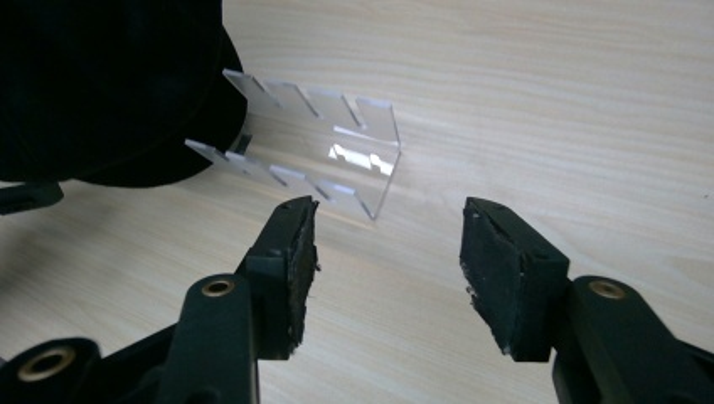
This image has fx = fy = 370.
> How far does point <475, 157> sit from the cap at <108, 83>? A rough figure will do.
25 centimetres
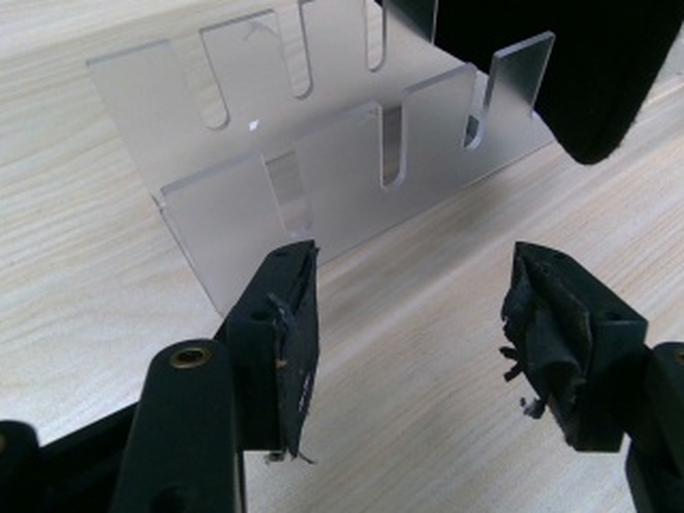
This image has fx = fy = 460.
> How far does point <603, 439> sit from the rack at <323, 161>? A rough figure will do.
10 centimetres
